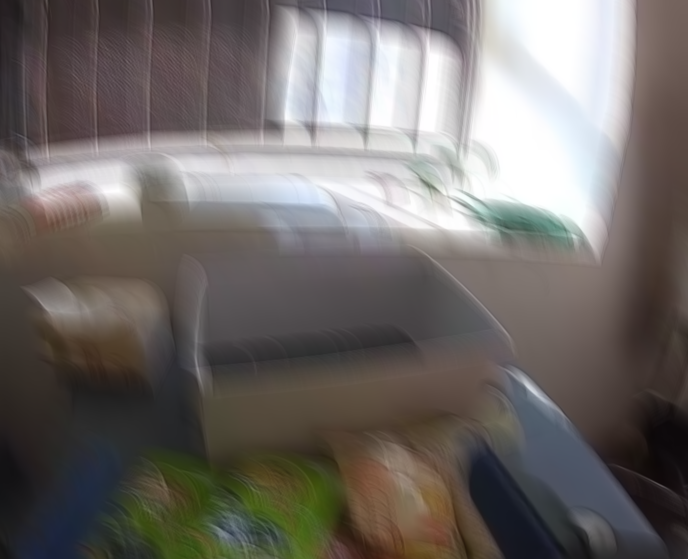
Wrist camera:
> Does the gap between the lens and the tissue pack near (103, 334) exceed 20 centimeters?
Yes.
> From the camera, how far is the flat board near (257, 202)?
69.5 centimeters.
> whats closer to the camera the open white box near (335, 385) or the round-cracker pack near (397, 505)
The round-cracker pack.
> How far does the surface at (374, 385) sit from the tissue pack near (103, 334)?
28.8 centimeters.
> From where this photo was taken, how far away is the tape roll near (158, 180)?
71.2 centimeters.
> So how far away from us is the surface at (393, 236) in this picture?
61.7 centimeters.
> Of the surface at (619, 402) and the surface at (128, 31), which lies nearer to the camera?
The surface at (128, 31).
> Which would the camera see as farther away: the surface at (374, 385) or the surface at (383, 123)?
The surface at (383, 123).
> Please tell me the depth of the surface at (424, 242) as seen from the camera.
61.9 centimeters.
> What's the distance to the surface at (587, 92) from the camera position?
69.7 centimeters.
